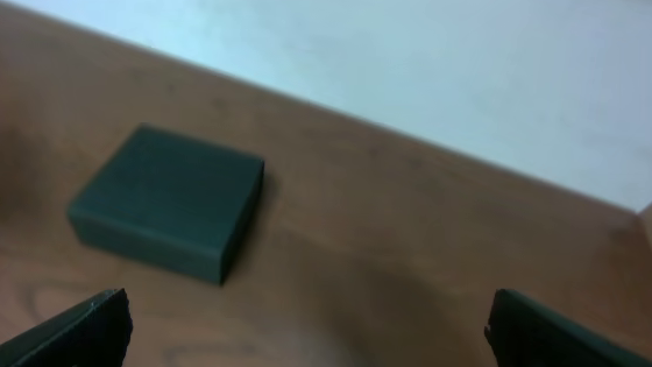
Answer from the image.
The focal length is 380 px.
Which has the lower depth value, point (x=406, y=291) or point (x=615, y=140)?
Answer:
Point (x=406, y=291)
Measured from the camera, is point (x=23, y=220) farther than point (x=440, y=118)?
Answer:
No
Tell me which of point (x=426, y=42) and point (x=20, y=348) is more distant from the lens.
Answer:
Point (x=426, y=42)
